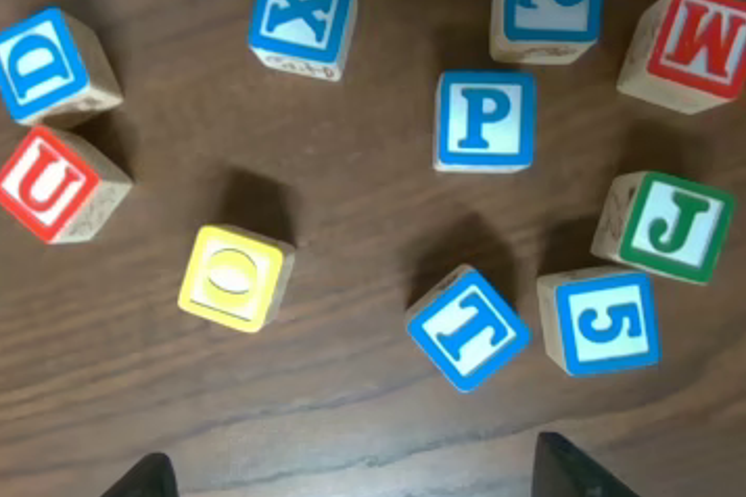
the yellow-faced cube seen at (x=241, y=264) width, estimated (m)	0.03
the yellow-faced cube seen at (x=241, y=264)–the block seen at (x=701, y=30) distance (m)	0.16
